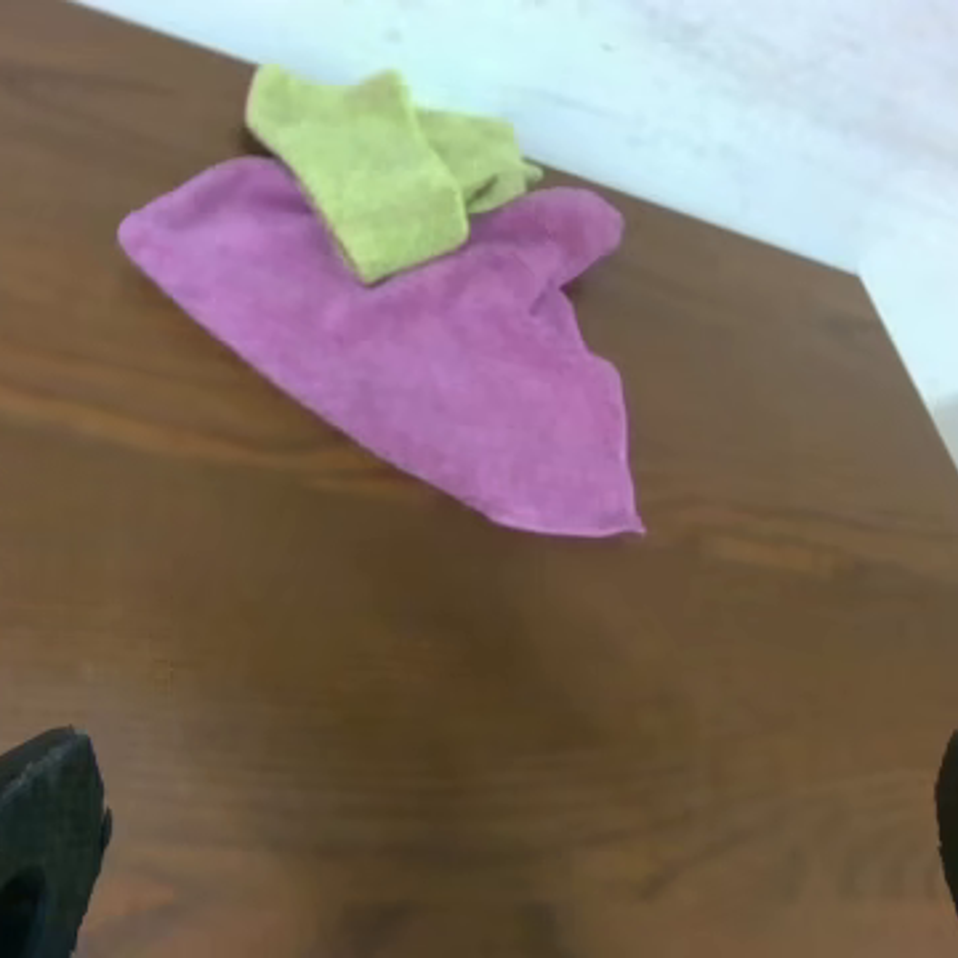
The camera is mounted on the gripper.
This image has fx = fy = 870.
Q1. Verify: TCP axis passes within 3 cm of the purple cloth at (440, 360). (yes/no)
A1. No

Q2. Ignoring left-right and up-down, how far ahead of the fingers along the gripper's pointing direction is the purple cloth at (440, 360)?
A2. 15.3 in

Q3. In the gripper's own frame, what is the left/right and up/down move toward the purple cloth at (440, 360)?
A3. 1.5 in left and 2.7 in down

